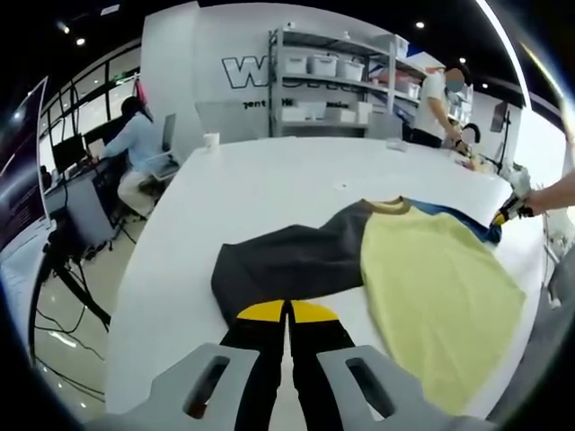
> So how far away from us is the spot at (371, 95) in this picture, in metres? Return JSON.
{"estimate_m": 2.399}
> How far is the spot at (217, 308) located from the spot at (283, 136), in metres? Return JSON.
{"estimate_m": 2.458}
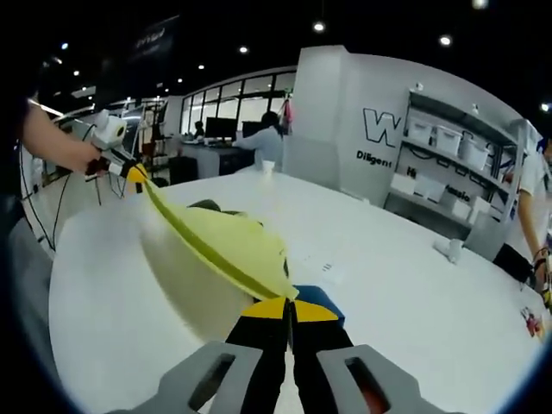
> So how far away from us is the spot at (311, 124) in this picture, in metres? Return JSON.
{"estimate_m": 2.392}
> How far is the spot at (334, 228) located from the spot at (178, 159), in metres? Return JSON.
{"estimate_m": 2.686}
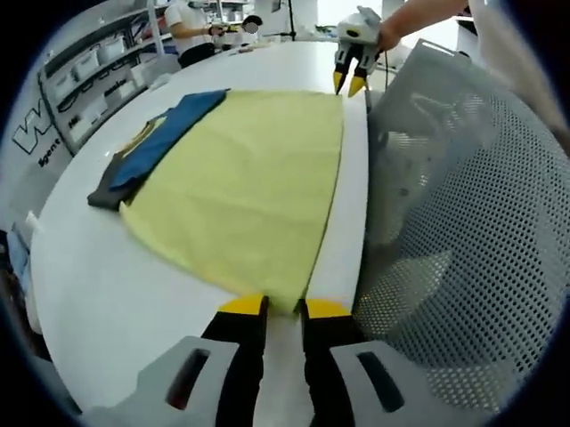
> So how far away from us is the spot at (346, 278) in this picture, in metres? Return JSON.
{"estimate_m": 0.134}
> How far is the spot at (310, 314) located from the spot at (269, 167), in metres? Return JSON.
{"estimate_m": 0.154}
